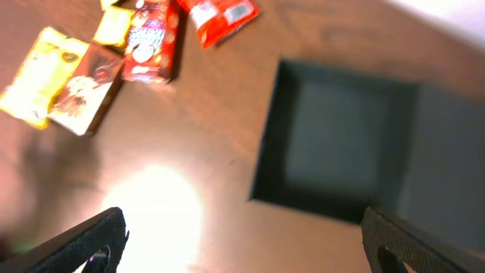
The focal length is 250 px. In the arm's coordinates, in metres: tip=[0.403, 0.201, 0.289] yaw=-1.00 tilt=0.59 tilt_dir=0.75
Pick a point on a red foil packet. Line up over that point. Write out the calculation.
Red foil packet: at (152, 34)
Going straight down, the gripper lands at: (263, 185)
Offset right in the image ≈ -0.175 m
Offset up in the image ≈ 0.241 m
Image right, in the arm's axes = (cos(yaw), sin(yaw)) = (cos(-1.00), sin(-1.00)) = (0.540, -0.841)
Image up, in the arm's axes = (-sin(yaw), cos(yaw)) = (0.841, 0.540)
Move = offset right × image right + offset up × image up = -0.175 × (0.540, -0.841) + 0.241 × (0.841, 0.540) = (0.108, 0.277) m
New position = tip + move = (0.403, 0.201) + (0.108, 0.277) = (0.511, 0.478) m
Length of the move = √(0.108² + 0.277²) = 0.297 m
Lined up to begin with (within 0.02 m)? 0.297 ≥ 0.02, so no
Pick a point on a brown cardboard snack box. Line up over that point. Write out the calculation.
Brown cardboard snack box: at (89, 91)
Going straight down, the gripper lands at: (263, 185)
Offset right in the image ≈ -0.290 m
Offset up in the image ≈ 0.154 m
Image right, in the arm's axes = (cos(yaw), sin(yaw)) = (cos(-1.00), sin(-1.00)) = (0.540, -0.841)
Image up, in the arm's axes = (-sin(yaw), cos(yaw)) = (0.841, 0.540)
Move = offset right × image right + offset up × image up = -0.290 × (0.540, -0.841) + 0.154 × (0.841, 0.540) = (-0.027, 0.327) m
New position = tip + move = (0.403, 0.201) + (-0.027, 0.327) = (0.376, 0.528) m
Length of the move = √((-0.027)² + 0.327²) = 0.328 m
Lined up to begin with (within 0.02 m)? 0.328 ≥ 0.02, so no
